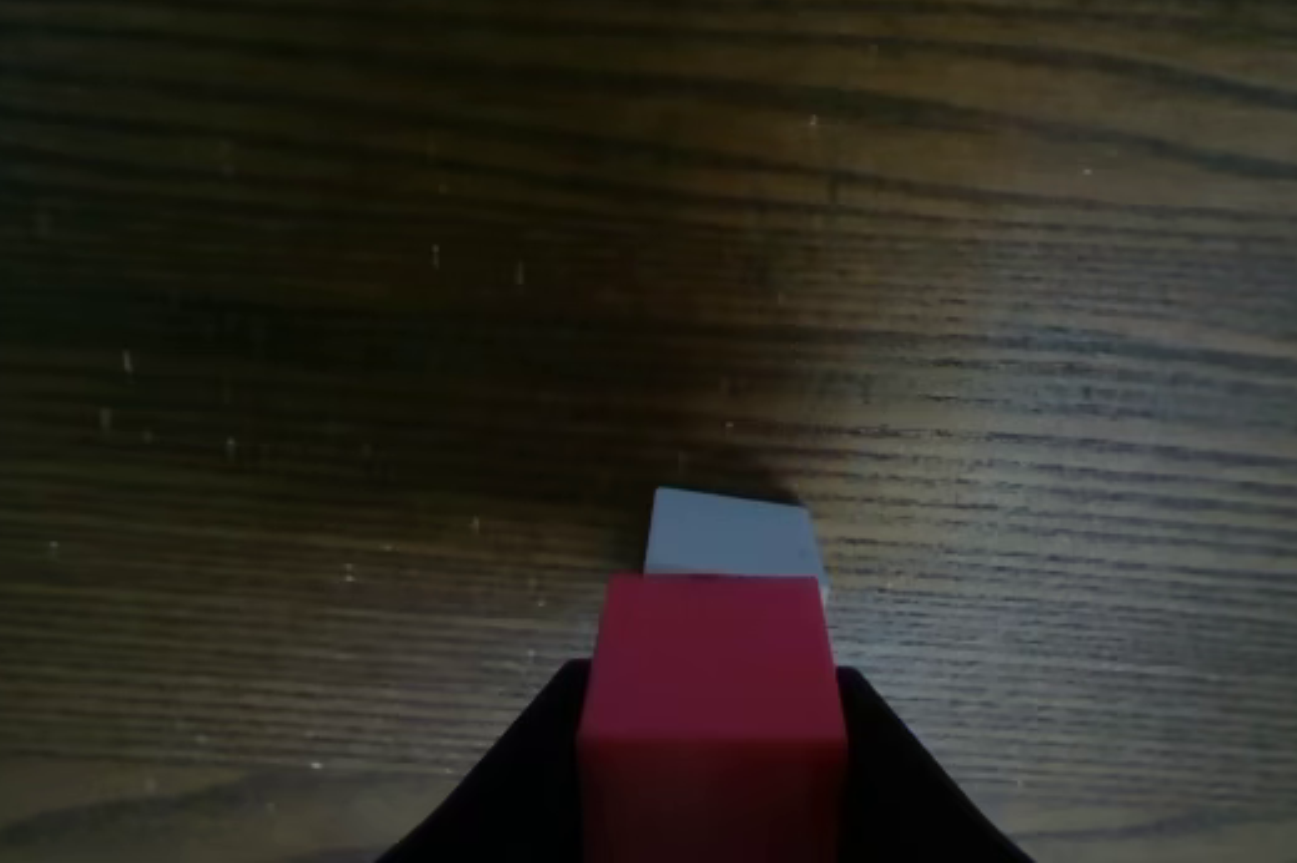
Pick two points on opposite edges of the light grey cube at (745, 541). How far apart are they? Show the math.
Physical span ≈ 2.6 cm
Opposite edges: (649, 528), (819, 552)
Apparent span = √((819 − 649)² + (552 − 528)²) = 172 px
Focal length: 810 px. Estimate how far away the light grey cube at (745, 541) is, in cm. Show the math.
Distance = focal length × physical span / apparent span = 810 × 2.6 / 172 = 12.2 cm
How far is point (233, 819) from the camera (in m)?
0.156
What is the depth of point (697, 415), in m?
0.132
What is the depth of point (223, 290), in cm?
12.6
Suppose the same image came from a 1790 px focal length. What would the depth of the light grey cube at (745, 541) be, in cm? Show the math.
Distance = focal length × physical span / apparent span = 1790 × 2.6 / 172 = 27.1 cm
